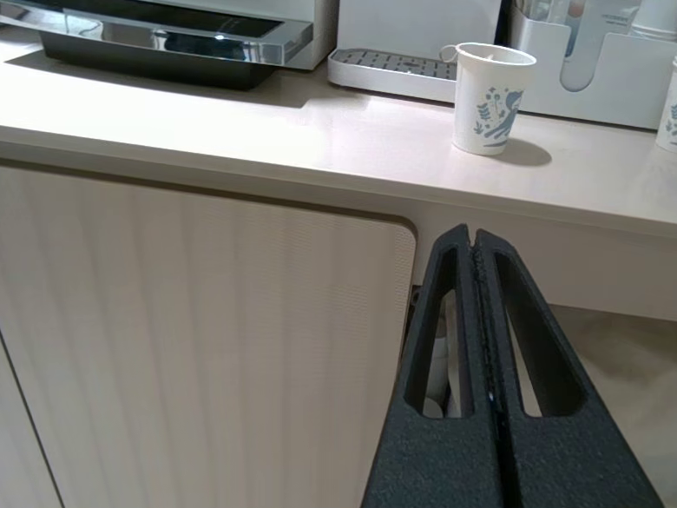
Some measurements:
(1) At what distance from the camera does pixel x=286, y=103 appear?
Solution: 24.4 inches
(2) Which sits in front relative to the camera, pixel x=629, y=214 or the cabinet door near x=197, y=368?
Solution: pixel x=629, y=214
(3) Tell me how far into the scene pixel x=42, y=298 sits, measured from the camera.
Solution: 23.6 inches
